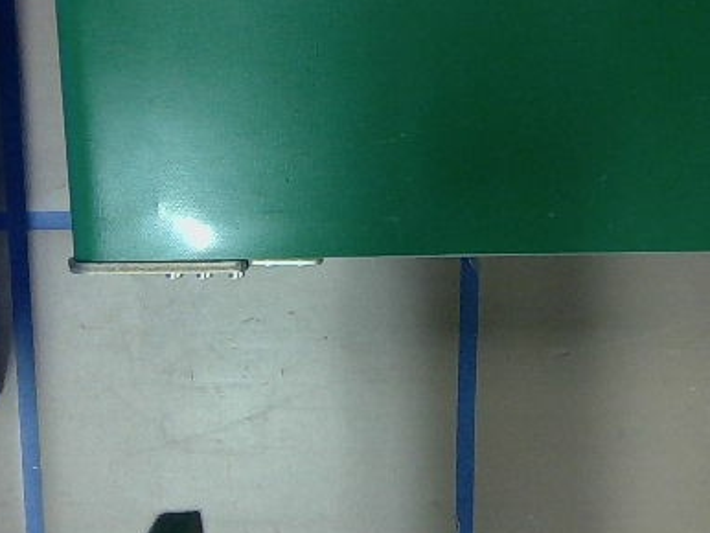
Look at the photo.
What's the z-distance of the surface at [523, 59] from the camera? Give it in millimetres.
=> ~369 millimetres
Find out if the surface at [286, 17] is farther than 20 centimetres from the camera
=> Yes
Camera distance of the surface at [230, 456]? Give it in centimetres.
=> ~48.4 centimetres
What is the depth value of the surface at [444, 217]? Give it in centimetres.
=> ~38.4 centimetres
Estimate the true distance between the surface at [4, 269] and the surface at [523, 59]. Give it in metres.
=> ~0.292 metres
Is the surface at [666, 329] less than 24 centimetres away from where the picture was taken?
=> No
